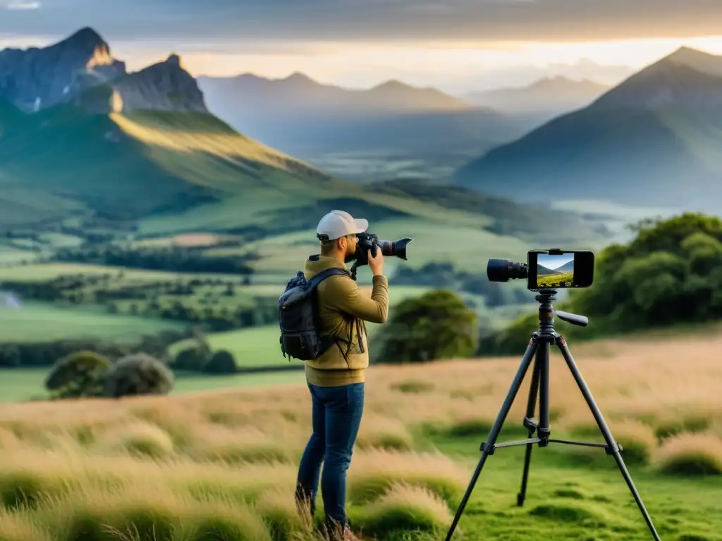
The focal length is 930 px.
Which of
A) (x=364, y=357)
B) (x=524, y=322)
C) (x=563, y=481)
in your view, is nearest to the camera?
(x=364, y=357)

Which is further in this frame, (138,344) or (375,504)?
(138,344)

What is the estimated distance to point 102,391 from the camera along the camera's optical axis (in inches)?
1262

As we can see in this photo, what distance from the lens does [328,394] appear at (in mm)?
5176

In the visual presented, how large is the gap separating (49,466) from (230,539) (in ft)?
6.38

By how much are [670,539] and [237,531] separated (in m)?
2.83

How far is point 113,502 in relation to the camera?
5941 millimetres

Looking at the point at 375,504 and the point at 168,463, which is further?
the point at 168,463

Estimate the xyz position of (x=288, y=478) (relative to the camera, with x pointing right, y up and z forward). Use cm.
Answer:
(-53, -152, 677)

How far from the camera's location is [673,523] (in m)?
6.44

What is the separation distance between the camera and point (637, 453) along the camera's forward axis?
8.51 m

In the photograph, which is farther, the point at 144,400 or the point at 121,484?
the point at 144,400

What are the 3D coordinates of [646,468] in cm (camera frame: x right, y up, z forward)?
(251, -175, 815)

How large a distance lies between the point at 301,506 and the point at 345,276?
1.61m

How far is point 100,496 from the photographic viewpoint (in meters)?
6.04

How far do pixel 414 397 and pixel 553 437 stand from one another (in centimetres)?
337

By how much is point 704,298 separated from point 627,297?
2820mm

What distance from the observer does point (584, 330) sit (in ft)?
121

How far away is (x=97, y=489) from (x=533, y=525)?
9.74ft

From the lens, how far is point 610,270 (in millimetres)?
36500

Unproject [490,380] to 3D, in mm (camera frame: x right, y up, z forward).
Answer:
(2043, -1731, 14625)

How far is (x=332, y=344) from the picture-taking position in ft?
16.8

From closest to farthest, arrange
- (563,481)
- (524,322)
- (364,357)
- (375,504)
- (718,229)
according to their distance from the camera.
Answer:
(364,357) → (375,504) → (563,481) → (718,229) → (524,322)
